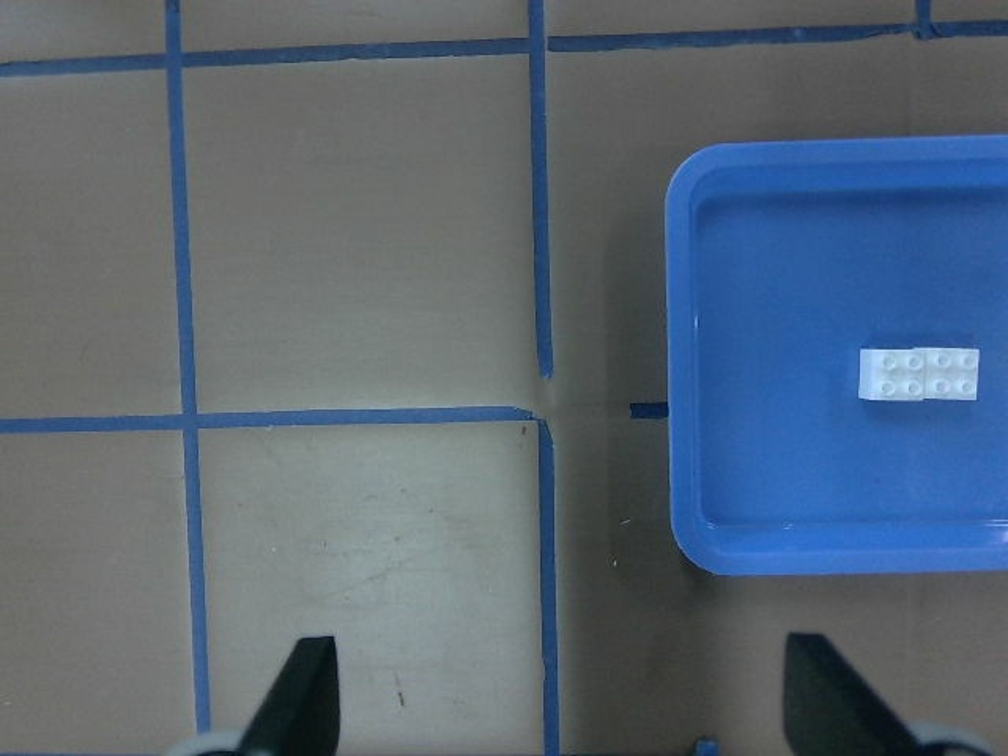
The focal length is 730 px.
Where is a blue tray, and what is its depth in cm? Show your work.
Location: (813, 251)
Edges: (836, 142), (843, 572)
Size in the image = √((843 - 836)² + (572 - 142)²) = 430 px
Real size ≈ 26.2 cm
Depth = focal length × real size / size in the image = 730 × 26.2 / 430 = 44.5 cm
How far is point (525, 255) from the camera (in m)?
0.481
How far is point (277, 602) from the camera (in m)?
0.499
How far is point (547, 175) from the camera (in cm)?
47.8
